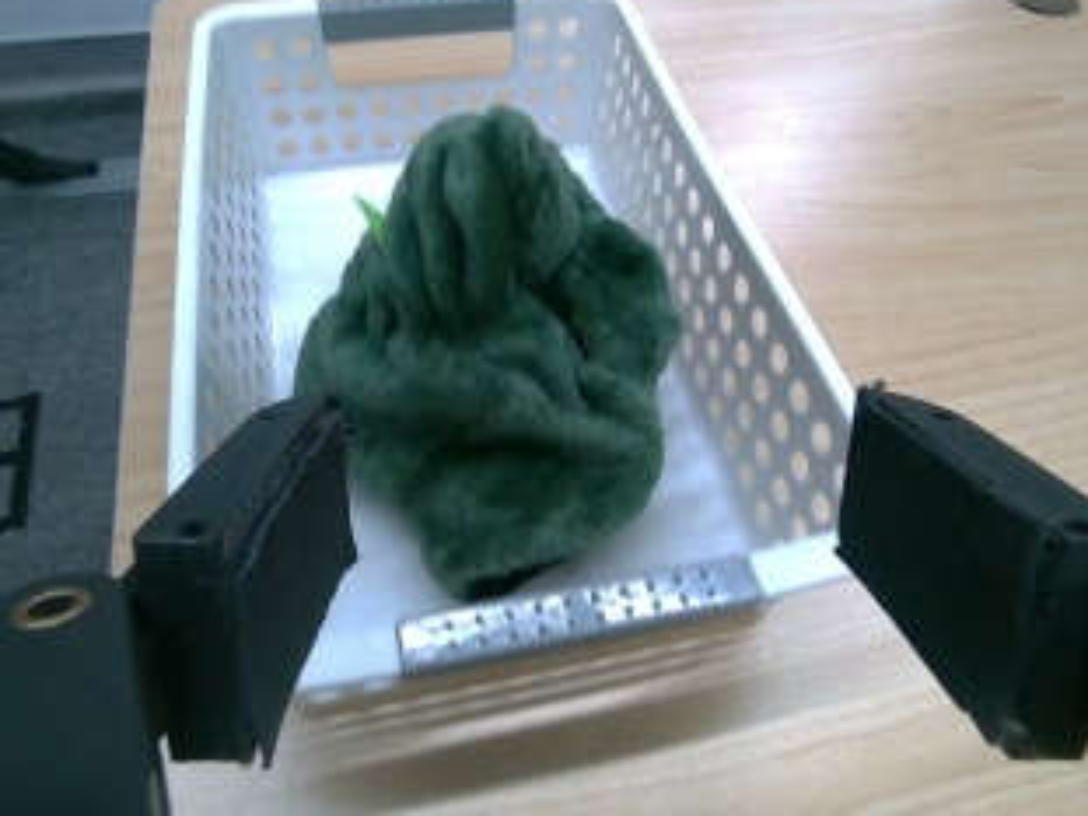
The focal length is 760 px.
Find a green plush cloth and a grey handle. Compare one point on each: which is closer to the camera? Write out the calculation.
Green plush cloth: pixel (488, 344), depth ≈ 20.4 cm
Grey handle: pixel (439, 12), depth ≈ 30.7 cm
Compare the depths: 20.4 < 30.7
Closer to the camera: green plush cloth
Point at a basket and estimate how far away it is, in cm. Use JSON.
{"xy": [309, 124], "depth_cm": 33.0}
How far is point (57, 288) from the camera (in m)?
1.060
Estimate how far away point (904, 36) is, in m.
0.451
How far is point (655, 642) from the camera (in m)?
0.235
